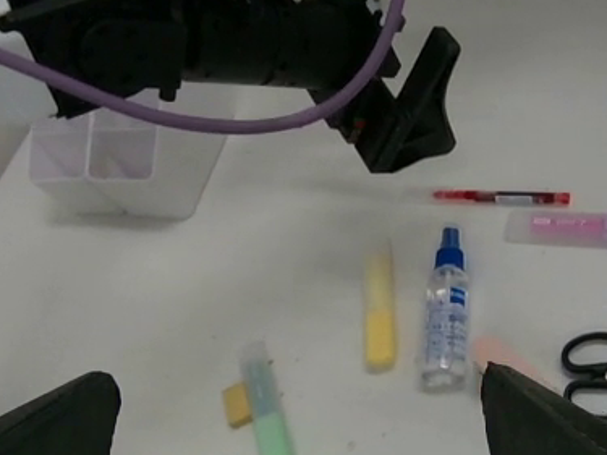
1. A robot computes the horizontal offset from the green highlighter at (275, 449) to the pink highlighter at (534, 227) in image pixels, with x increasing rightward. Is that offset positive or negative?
positive
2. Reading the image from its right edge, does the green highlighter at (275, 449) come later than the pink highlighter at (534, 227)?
yes
